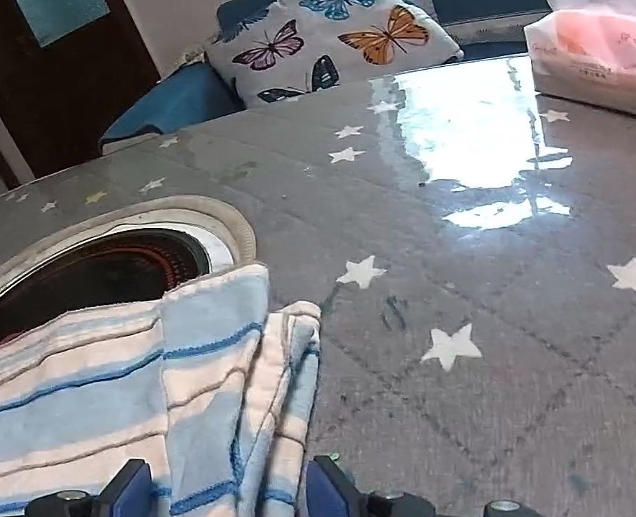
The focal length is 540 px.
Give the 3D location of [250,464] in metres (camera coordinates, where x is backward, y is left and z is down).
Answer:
(-0.151, 0.019, 0.061)

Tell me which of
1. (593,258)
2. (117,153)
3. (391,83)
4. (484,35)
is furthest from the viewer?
(484,35)

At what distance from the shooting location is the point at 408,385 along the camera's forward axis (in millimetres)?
189

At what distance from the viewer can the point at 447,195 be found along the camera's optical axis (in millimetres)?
291

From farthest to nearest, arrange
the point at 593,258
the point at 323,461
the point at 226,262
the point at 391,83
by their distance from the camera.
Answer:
the point at 391,83 > the point at 226,262 > the point at 593,258 > the point at 323,461

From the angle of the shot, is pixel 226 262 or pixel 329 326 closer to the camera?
pixel 329 326

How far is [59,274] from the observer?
37.6 cm

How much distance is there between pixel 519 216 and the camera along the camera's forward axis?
257 mm

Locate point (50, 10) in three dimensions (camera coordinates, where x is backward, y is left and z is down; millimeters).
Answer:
(-2268, 1268, -1320)

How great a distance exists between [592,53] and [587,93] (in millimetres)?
31

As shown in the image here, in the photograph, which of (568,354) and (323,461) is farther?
(568,354)

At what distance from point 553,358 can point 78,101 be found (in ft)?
8.488

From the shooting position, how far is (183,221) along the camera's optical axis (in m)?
0.371

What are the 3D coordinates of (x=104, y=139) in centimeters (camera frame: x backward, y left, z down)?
(-129.6, 53.8, -32.6)

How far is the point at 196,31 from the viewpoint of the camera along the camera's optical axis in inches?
75.14

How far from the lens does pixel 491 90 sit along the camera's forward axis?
16.23 inches

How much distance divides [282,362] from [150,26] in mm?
2075

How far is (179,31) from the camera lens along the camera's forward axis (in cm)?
191.4

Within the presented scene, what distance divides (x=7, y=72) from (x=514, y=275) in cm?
266.0

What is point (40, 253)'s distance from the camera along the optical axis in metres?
0.419

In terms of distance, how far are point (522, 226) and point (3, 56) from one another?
8.693 ft

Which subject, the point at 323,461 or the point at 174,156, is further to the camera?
the point at 174,156

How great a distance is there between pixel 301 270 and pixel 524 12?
1.669 meters
